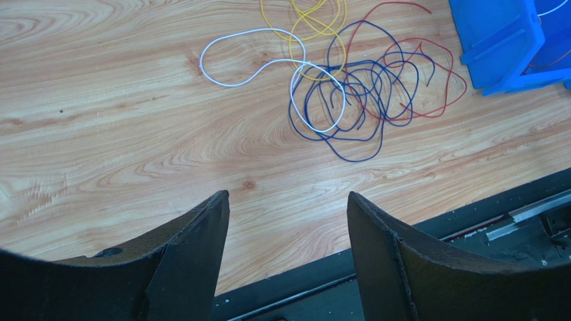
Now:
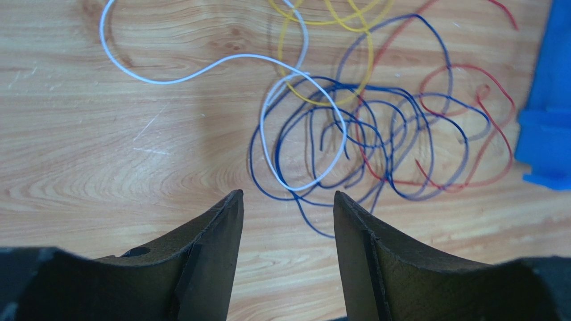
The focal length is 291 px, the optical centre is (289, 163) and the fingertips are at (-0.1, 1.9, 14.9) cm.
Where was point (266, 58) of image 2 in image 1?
[285, 59]
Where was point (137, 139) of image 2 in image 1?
[225, 120]
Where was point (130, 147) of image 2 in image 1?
[222, 126]
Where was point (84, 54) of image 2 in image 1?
[192, 82]
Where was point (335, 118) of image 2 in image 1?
[335, 85]
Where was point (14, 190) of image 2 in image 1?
[165, 161]
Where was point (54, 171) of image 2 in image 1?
[183, 147]
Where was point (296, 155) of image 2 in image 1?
[318, 114]
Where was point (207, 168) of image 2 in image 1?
[267, 131]
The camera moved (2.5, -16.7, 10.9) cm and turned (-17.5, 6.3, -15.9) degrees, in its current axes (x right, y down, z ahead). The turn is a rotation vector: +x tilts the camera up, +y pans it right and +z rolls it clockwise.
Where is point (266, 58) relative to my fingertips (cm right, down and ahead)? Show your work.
Match in image 1: (285, 59)
Lens distortion: small
With the camera's turn undone = (285, 59) rotated by (17.5, -6.3, 15.9) degrees = (297, -58)
Parallax in y = -58 − 58 = -116 px
Pixels from centre = -58 − 163 = -221 px
Depth = (focal length × move down − pixels from centre × move ahead) / parallax = (291 × (-16.7) − (-221) × 10.9) / (-116) = (-4859.7 − (-2408.9)) / (-116) = -2450.8 / (-116) = 21.1 cm
Right of the camera = (x − centre x) × depth / focal length = (266 − 289) × 21.1 / 291 = -1.7 cm
Down from the camera = (y − centre y) × depth / focal length = (58 − 163) × 21.1 / 291 = -7.6 cm
Offset = (right, down, depth) − fingertips = (-1.7, -7.6, 21.1) − (-0.1, 1.9, 14.9) = (-1.6, -9.5, 6.2) cm
Between the fingers? no
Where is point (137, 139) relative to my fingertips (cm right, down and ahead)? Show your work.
Match in image 1: (225, 120)
Lens distortion: small
With the camera's turn undone = (225, 120) rotated by (17.5, -6.3, 15.9) degrees = (211, -4)
Parallax in y = -4 − 139 = -143 px
Pixels from centre = -4 − 163 = -167 px
Depth = (focal length × move down − pixels from centre × move ahead) / parallax = (291 × (-16.7) − (-167) × 10.9) / (-143) = (-4859.7 − (-1820.3)) / (-143) = -3039.4 / (-143) = 21.3 cm
Right of the camera = (x − centre x) × depth / focal length = (137 − 289) × 21.3 / 291 = -11.1 cm
Down from the camera = (y − centre y) × depth / focal length = (139 − 163) × 21.3 / 291 = -1.8 cm
Offset = (right, down, depth) − fingertips = (-11.1, -1.8, 21.3) − (-0.1, 1.9, 14.9) = (-11.0, -3.7, 6.4) cm
Between the fingers? no
